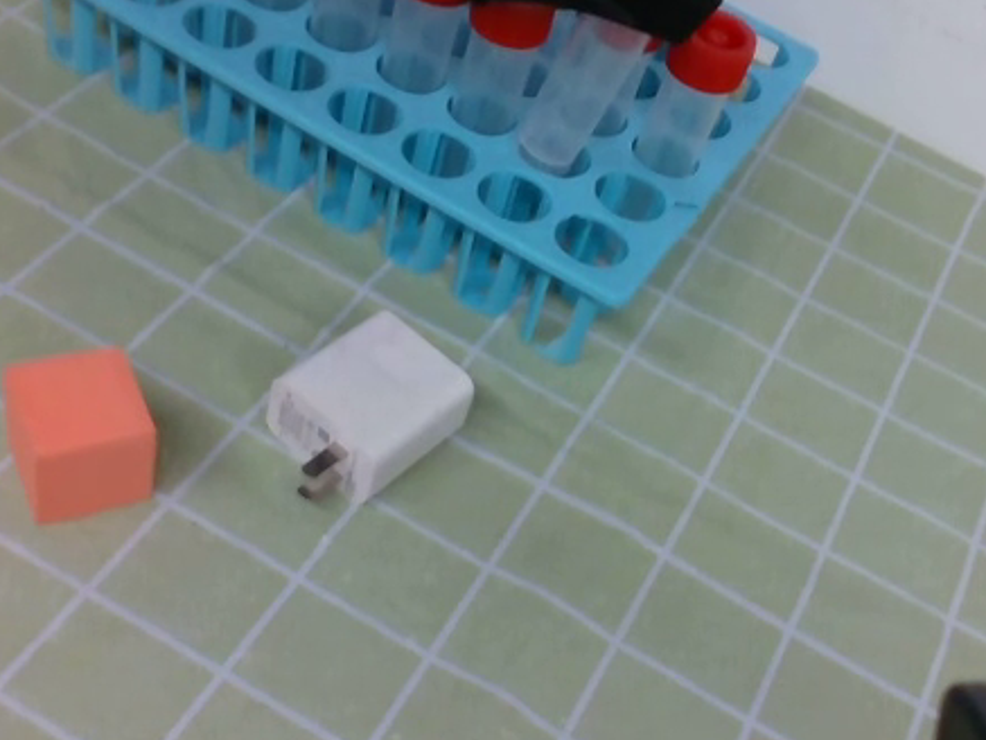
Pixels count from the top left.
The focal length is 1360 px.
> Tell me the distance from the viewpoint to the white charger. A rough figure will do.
435mm
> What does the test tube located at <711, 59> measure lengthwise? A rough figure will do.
60mm
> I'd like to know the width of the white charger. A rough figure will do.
59mm
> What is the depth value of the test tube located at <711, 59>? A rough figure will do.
466mm
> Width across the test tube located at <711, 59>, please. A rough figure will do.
22mm
